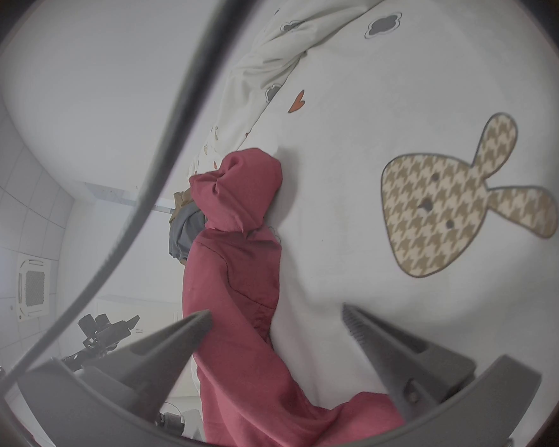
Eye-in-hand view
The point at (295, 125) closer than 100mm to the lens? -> no
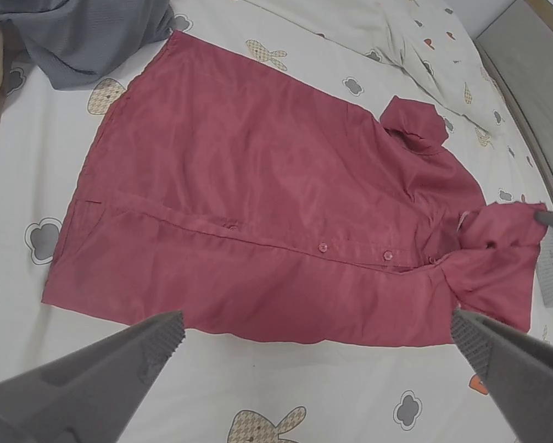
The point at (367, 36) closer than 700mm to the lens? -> yes
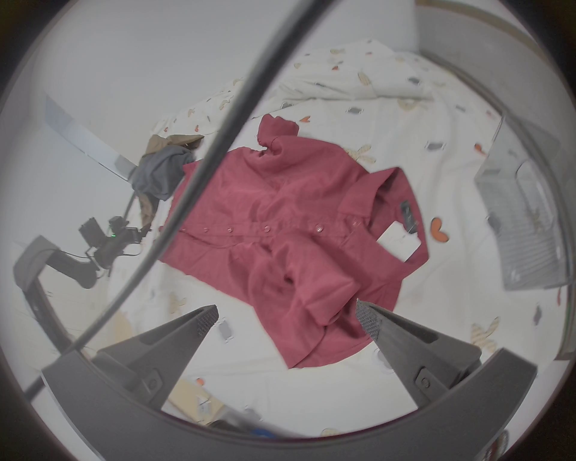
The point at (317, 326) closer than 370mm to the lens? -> yes
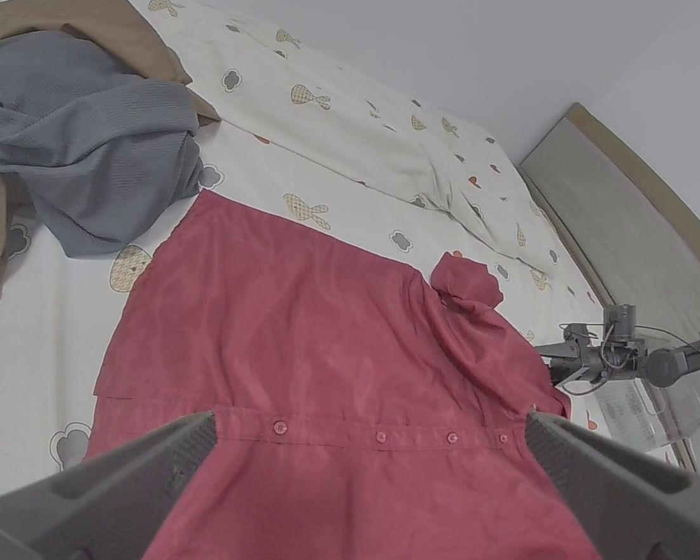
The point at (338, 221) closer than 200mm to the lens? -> no
